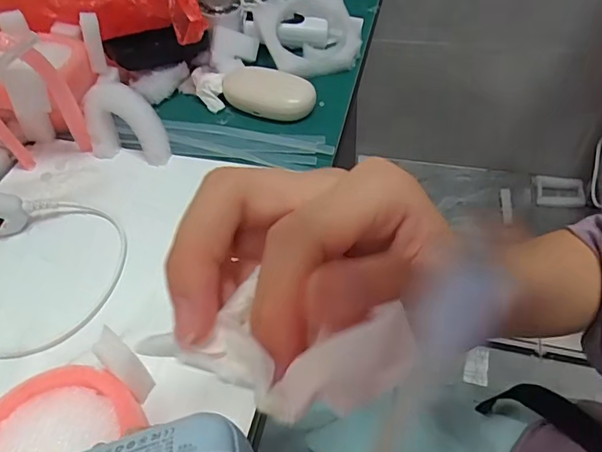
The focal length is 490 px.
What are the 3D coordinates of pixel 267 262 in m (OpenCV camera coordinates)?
(-0.008, 0.009, 0.117)

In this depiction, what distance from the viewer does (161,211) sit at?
40.9 centimetres

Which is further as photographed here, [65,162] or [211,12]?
[211,12]

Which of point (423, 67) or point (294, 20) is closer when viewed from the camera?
point (294, 20)

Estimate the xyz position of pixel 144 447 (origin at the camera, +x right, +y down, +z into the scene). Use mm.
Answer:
(-41, 59, 128)

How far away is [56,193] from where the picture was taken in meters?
0.430

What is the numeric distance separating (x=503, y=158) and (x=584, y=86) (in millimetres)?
259

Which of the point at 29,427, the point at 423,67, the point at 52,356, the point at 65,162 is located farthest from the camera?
the point at 423,67

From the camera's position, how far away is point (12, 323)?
34.8cm

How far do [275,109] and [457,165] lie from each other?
3.651 feet

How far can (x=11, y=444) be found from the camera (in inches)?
10.40

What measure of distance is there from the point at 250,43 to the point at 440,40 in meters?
0.840

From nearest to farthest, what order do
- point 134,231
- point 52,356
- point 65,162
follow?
1. point 52,356
2. point 134,231
3. point 65,162

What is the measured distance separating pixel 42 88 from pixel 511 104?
1051mm

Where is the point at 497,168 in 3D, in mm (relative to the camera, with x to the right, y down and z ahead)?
(573, -168, 1448)

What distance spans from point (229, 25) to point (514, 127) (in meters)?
0.895

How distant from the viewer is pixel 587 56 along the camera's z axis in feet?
3.565

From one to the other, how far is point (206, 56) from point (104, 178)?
0.193m

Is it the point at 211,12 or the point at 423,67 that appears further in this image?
the point at 423,67

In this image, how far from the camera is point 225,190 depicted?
12.7cm

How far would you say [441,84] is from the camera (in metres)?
1.450

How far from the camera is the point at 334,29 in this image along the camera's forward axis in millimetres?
585

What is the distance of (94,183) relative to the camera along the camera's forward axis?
436 millimetres
